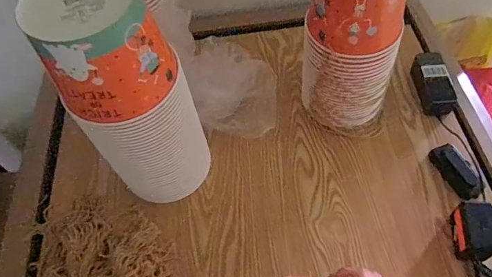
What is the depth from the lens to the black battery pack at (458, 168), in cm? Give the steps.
Edges: (437, 146), (476, 198)
Physical size parallel to the image plane ≈ 11.6 cm
Size in pixels = √((476 − 437)² + (198 − 146)²) = 65 px
Focal length ≈ 390 px
Distance from the camera = focal length × physical size ÷ size in pixels = 390 × 11.6 ÷ 65 = 69.6 cm
